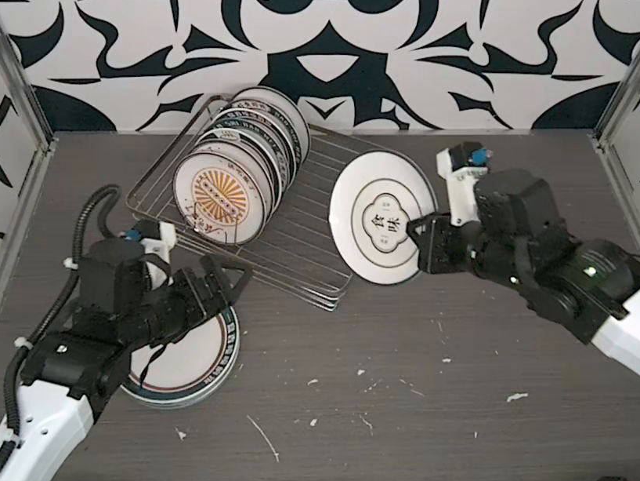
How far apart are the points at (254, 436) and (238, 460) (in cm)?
3.8
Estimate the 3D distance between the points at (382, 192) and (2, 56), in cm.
76.5
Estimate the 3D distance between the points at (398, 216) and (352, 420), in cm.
32.1
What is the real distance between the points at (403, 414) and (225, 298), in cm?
37.5
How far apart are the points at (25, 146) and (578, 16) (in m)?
1.12
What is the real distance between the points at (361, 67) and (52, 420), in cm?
84.5
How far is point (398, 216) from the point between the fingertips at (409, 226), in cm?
2.0
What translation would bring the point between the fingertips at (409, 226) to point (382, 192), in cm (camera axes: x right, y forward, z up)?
-3.1, 2.3, 4.3
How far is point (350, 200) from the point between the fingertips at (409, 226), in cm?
9.8
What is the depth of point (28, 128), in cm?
121.5
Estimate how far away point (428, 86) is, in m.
1.19
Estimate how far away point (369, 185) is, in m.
0.80
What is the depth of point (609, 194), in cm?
115.6
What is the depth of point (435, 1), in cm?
105.1
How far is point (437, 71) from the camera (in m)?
1.17
